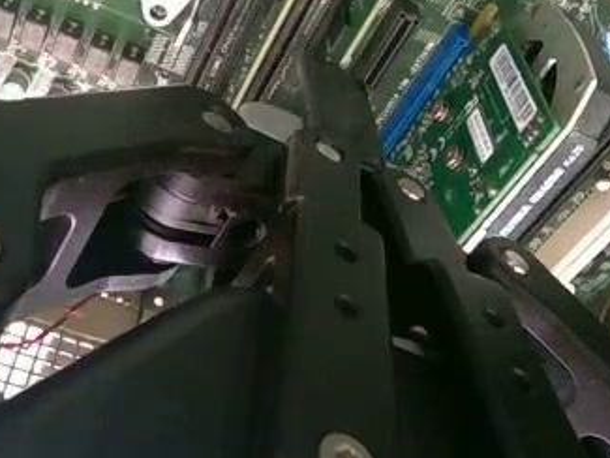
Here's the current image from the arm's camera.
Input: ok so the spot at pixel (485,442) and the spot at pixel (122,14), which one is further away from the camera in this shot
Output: the spot at pixel (122,14)
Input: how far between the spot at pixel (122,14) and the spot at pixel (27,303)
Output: ~6.0 inches
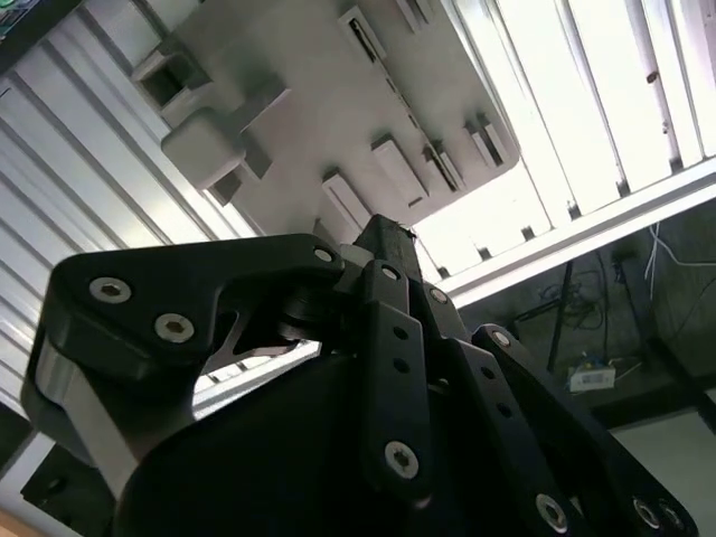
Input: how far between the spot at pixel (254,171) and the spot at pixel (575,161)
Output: ~9.7 inches
